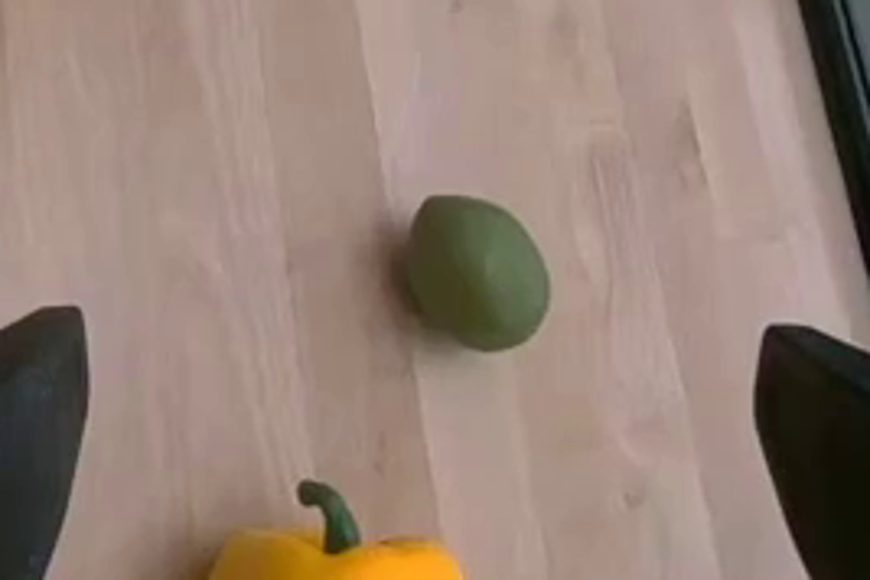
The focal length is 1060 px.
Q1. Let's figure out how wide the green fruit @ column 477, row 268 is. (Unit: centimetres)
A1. 4.9 centimetres or so.

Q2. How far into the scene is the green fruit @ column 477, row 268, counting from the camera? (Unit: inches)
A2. 14.6 inches.

